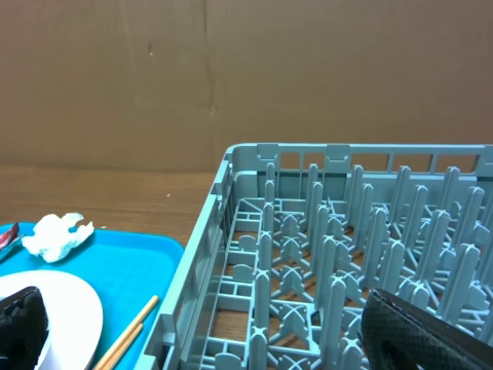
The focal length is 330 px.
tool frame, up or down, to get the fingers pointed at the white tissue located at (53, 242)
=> Down.
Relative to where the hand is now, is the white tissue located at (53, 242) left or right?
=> Left.
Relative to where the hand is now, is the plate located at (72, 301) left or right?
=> Left.
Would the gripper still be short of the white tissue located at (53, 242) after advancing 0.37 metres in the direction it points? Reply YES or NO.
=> NO.
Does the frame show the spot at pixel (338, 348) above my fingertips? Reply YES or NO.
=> NO.
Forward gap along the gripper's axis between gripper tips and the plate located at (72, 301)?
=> 177 millimetres.
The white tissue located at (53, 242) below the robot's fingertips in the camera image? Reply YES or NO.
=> NO.
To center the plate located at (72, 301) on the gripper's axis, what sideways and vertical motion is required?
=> Left: 129 millimetres, down: 171 millimetres.
